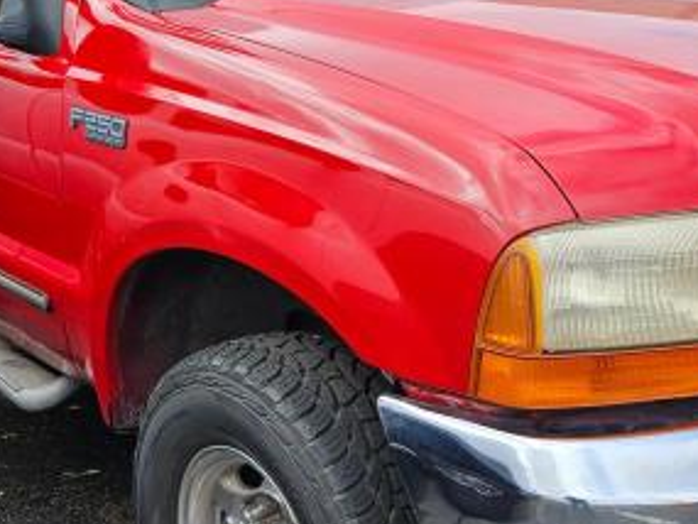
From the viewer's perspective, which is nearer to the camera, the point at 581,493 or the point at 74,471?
the point at 581,493

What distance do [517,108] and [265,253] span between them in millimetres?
496

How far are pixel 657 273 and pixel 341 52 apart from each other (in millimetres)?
735

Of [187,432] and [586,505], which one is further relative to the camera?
[187,432]

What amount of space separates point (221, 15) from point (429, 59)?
55 centimetres

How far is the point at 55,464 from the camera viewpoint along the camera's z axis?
11.7 feet

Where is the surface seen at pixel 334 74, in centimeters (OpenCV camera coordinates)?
(-2, -32, 200)

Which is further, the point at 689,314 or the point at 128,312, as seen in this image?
the point at 128,312

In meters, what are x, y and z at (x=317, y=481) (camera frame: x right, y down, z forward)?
(-0.05, 0.35, 1.87)

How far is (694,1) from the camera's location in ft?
8.78

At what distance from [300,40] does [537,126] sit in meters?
0.60

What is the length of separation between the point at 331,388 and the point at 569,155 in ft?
1.87

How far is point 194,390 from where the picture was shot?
6.95 ft

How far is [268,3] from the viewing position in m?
2.42

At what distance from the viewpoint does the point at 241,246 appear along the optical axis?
203 centimetres

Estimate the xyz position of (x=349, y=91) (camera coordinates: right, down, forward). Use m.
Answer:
(0.00, -0.28, 1.93)

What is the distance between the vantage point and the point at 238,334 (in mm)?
2479

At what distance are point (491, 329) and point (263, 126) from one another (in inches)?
23.2

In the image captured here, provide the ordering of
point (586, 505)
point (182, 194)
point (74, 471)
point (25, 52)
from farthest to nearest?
point (74, 471) > point (25, 52) > point (182, 194) > point (586, 505)

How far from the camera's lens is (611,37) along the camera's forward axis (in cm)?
213

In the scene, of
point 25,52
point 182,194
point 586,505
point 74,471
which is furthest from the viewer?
point 74,471

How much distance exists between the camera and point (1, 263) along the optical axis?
2.94m

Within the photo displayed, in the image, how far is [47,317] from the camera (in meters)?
2.80
